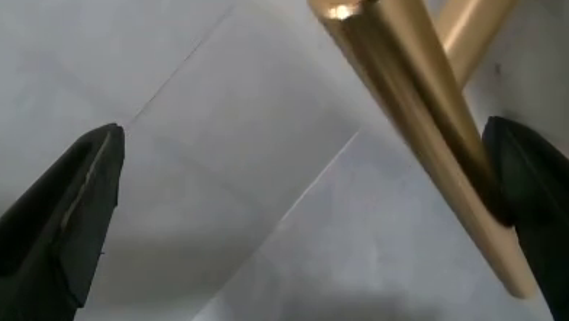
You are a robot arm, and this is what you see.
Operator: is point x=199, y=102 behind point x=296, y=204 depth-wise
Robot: nope
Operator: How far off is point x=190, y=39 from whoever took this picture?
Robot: about 591mm
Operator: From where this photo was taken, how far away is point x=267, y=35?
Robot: about 651mm
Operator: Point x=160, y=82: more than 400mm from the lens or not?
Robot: yep
